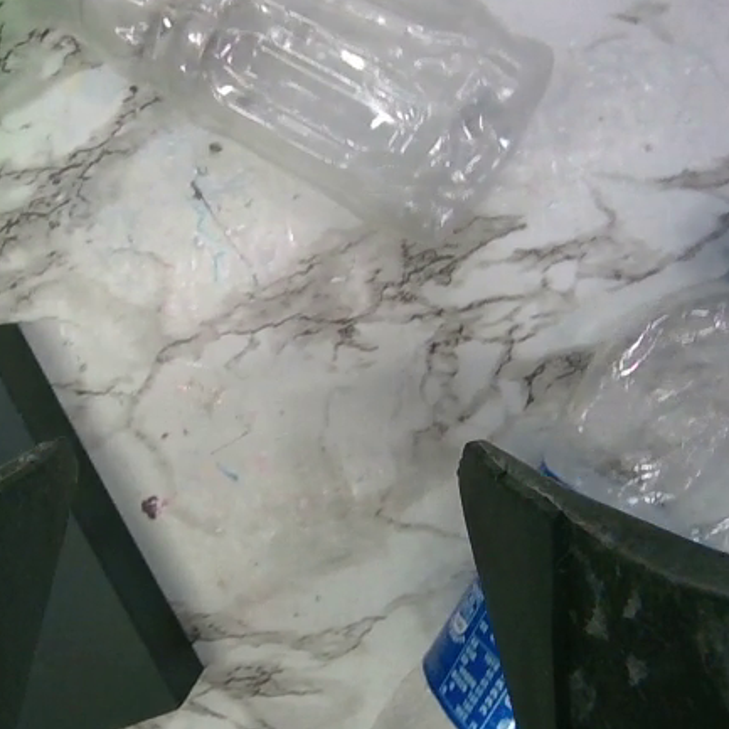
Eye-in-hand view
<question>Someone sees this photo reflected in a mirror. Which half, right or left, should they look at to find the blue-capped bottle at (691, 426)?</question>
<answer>left</answer>
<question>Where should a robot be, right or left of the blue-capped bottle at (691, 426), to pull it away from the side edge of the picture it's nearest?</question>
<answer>left</answer>
